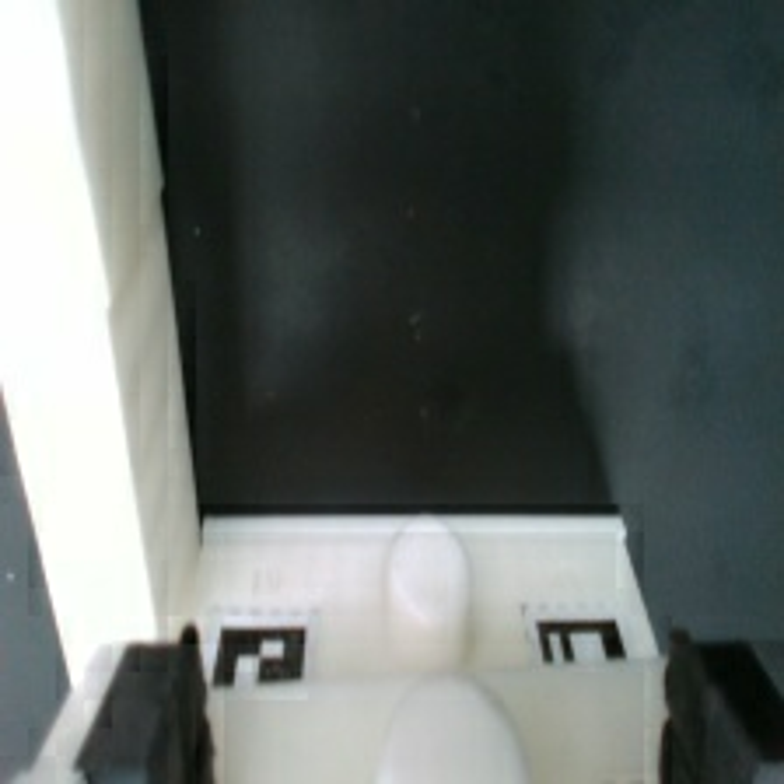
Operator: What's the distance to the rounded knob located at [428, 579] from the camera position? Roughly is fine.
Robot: That's 11 cm.
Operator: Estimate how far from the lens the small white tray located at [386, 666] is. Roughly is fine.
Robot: Approximately 11 cm.
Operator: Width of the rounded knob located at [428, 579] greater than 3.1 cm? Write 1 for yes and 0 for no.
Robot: 0
